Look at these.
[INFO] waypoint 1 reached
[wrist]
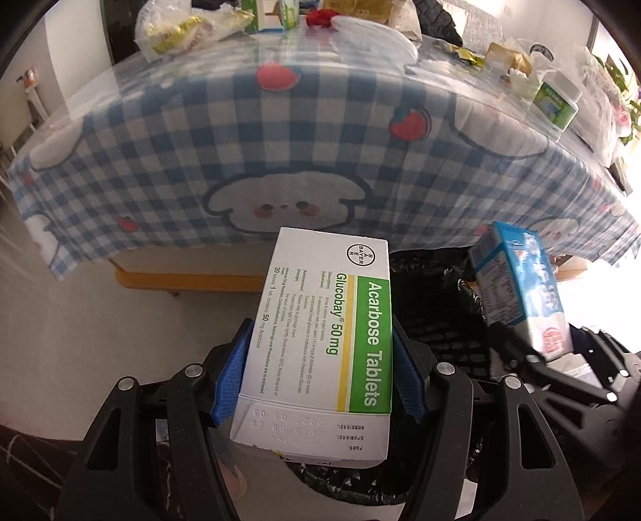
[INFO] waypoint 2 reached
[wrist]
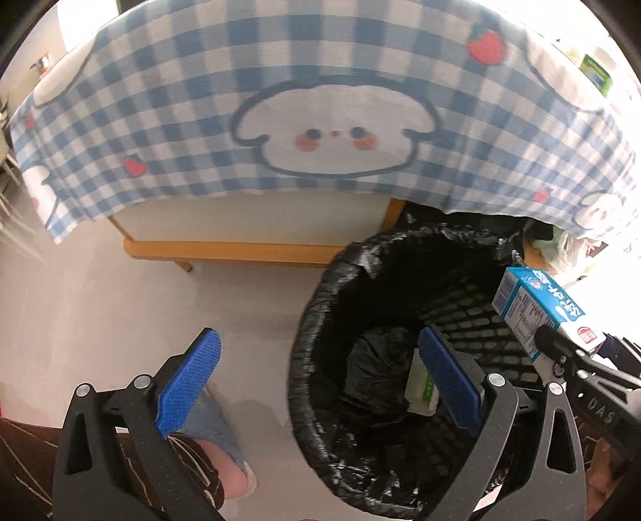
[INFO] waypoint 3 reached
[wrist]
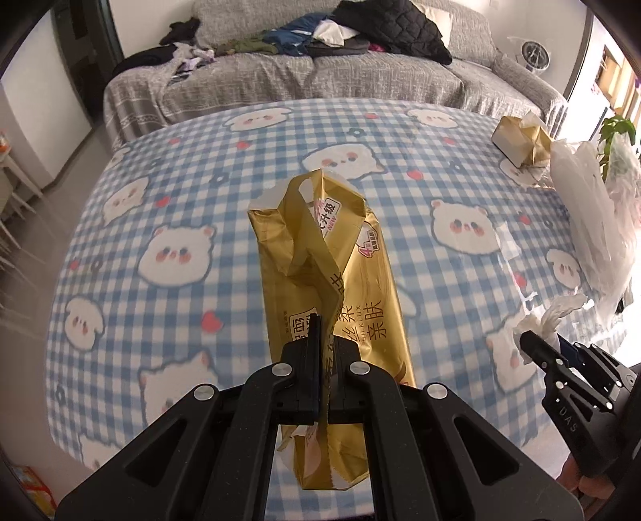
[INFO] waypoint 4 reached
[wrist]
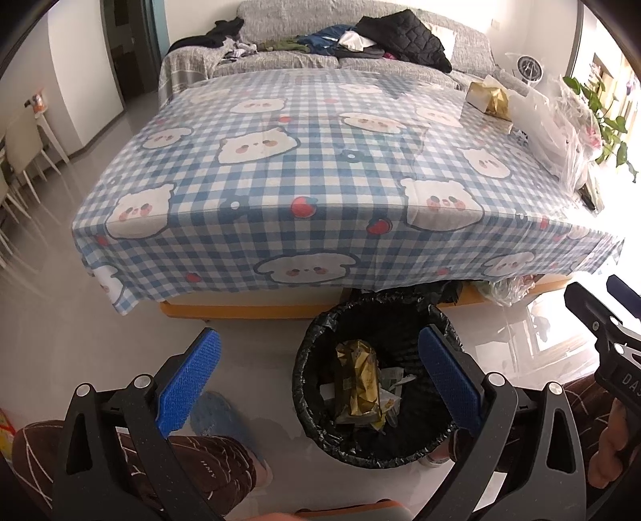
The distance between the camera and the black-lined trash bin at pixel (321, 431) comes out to 0.281 metres.
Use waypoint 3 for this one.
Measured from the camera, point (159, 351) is 0.190 metres away.
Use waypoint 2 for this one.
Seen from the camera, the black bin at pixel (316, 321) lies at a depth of 0.180 metres.
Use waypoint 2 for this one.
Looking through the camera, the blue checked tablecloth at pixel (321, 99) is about 0.113 metres away.
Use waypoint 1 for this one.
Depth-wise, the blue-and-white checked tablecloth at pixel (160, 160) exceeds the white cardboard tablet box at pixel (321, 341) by 0.033 metres.
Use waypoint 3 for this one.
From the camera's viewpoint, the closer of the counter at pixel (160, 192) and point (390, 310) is point (390, 310).
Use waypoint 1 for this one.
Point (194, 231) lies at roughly 0.204 metres from the camera.
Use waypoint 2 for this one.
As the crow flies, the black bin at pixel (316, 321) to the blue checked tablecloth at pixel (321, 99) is 0.148 metres.
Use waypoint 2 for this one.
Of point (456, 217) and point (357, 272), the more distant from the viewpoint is point (456, 217).
